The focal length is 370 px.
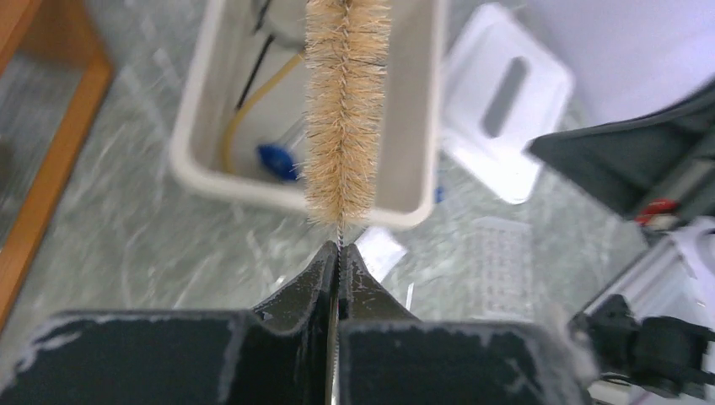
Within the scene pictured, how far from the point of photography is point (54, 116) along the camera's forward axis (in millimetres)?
354

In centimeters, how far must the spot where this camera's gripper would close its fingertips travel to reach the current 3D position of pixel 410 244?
32.9

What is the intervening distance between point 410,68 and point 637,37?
0.444 meters

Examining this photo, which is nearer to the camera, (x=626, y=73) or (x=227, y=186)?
(x=227, y=186)

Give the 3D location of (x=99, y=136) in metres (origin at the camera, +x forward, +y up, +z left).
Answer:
(0.367, 0.070, 0.262)

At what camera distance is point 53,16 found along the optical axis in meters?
0.282

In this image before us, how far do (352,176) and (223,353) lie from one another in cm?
9.3

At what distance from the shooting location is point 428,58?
35.9 centimetres

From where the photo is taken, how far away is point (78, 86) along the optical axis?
349 mm

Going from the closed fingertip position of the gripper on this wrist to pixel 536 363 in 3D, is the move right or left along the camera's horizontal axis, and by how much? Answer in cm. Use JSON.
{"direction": "right", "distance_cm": 2.2}

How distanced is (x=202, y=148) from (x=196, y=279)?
0.140m

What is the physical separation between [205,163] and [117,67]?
15.8 cm

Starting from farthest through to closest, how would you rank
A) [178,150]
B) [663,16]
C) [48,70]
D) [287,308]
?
[663,16]
[48,70]
[178,150]
[287,308]

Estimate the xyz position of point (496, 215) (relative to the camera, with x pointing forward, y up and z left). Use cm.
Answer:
(52.7, -1.6, -20.2)

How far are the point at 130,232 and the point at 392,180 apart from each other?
0.883ft

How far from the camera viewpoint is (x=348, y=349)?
0.107 feet

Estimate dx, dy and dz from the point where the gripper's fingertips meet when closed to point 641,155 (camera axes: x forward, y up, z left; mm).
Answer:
(71, 47, -180)

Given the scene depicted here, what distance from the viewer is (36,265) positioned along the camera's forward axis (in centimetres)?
32.9

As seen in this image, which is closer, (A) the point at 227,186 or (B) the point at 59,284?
(A) the point at 227,186

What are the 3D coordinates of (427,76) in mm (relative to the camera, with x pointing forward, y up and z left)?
(354, 125, -69)

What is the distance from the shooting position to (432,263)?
18.67 inches

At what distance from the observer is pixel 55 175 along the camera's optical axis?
0.328m

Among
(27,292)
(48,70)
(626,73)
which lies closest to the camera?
(27,292)

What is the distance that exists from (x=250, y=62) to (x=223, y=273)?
9.78 inches

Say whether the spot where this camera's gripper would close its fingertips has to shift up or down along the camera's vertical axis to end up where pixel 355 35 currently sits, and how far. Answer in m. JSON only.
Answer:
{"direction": "up", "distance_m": 0.069}

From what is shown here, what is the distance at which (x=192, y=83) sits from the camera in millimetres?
268

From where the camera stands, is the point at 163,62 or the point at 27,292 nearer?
the point at 27,292
